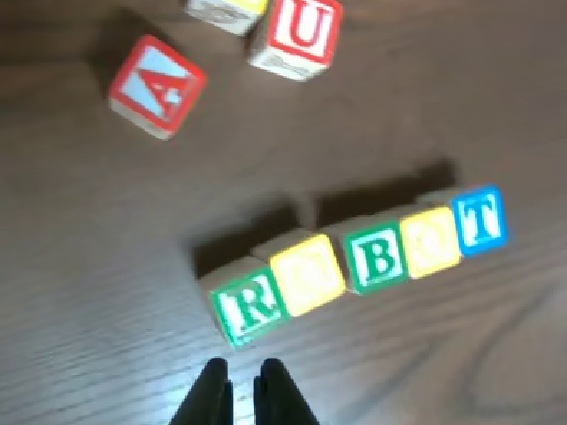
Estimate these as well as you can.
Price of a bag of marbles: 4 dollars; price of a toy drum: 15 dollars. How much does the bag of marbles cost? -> The bag of marbles costs 4 dollars.
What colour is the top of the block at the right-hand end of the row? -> The top of that block is blue.
Compute the depth of the block at (154, 89) in camera coordinates. Tell me briefly. -> 18.3 cm from the camera.
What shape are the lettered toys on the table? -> They are cubes.
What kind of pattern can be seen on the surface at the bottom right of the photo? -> It has a wood grain pattern with curved dark lines.
Along the viewing direction, how far away is the surface at (551, 405)? Tell me briefly. -> I'd say 31.2 cm.
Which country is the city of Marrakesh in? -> Morocco
